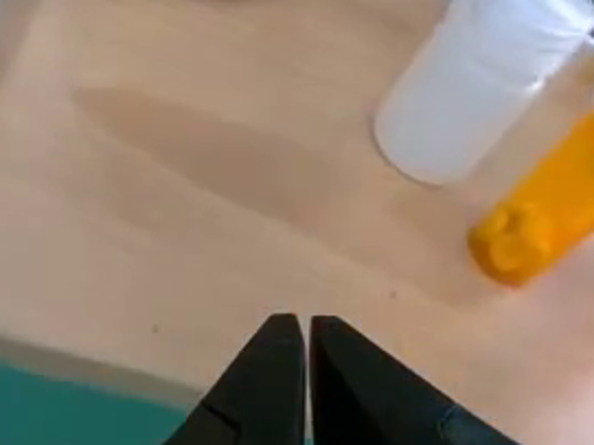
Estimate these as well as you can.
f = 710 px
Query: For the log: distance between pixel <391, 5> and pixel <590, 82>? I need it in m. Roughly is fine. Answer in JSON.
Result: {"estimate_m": 0.09}
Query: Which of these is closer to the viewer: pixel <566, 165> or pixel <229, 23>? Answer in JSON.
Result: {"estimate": "pixel <566, 165>"}
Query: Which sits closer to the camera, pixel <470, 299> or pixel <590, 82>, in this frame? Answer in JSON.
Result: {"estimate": "pixel <470, 299>"}
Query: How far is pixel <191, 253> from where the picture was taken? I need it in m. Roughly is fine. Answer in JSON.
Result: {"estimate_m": 0.16}
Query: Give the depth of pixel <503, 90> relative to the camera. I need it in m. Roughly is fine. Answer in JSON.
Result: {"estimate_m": 0.19}
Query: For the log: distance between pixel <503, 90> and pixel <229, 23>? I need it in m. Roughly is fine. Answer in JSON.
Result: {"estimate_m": 0.08}
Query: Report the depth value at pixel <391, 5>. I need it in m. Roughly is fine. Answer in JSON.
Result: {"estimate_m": 0.27}
